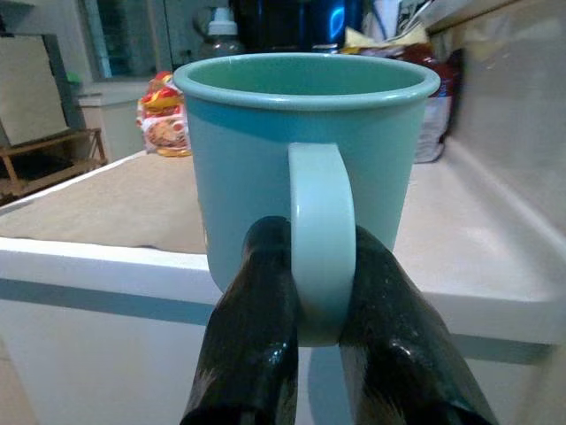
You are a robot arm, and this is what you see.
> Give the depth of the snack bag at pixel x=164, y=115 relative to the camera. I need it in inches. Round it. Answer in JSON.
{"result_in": 25}
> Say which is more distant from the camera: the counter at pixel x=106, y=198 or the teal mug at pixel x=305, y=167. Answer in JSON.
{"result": "counter"}
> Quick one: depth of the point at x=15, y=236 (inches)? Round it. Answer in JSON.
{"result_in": 14}
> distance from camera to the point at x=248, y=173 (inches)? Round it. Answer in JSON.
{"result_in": 4}
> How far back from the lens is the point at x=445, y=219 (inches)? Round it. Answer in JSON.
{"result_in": 13}
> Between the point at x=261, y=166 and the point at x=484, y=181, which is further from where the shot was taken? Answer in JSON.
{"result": "point at x=484, y=181"}
